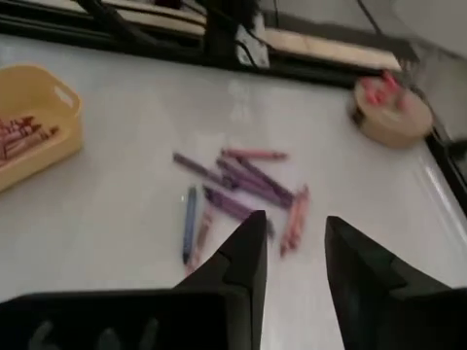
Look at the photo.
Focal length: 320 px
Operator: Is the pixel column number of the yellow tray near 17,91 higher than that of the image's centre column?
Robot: No
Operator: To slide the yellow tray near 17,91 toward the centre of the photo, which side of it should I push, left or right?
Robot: Left
